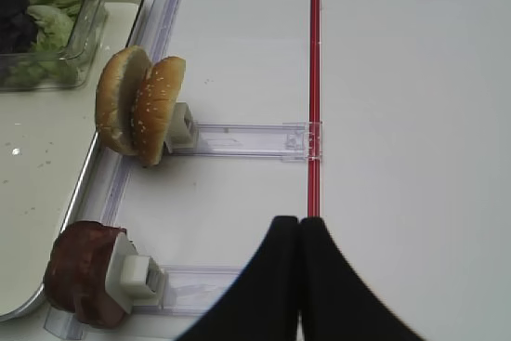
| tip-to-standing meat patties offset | left by 13.1 centimetres; down by 11.5 centimetres; forward by 12.2 centimetres |
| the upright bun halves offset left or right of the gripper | left by 11.5 centimetres |
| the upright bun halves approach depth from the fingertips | 21.8 centimetres |
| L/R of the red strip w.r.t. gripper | right |
